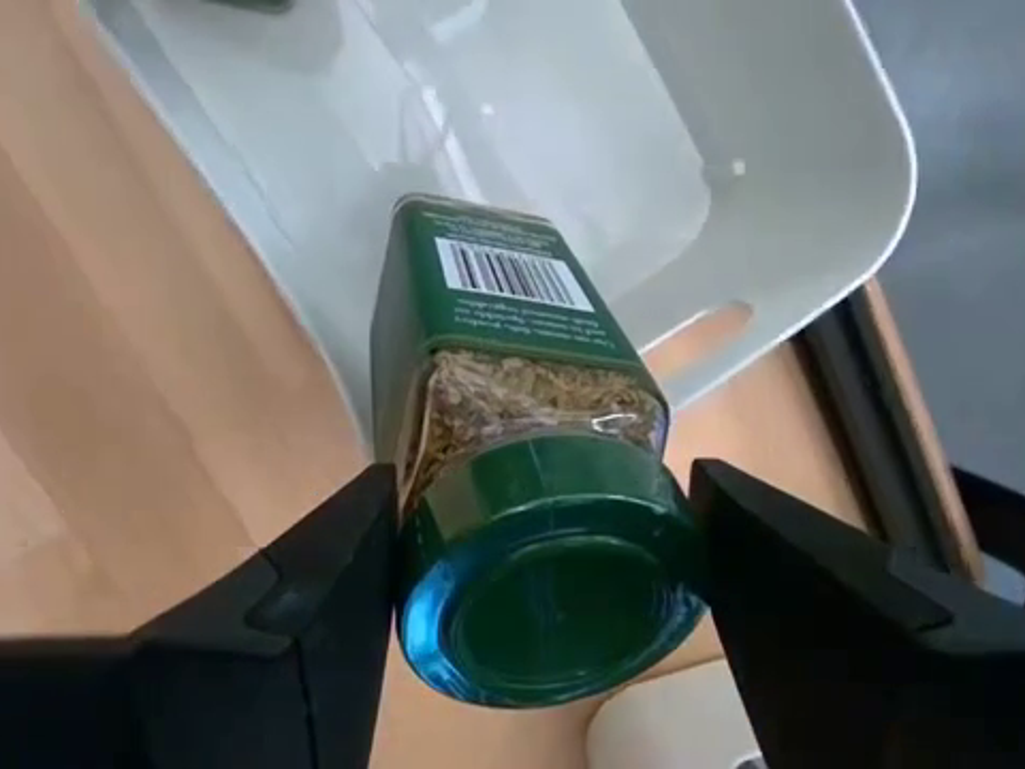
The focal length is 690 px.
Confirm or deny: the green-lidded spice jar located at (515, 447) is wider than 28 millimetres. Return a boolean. True
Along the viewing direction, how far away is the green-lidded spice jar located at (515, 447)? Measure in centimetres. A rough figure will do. 9 centimetres
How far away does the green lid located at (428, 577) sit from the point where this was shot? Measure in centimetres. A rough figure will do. 9 centimetres
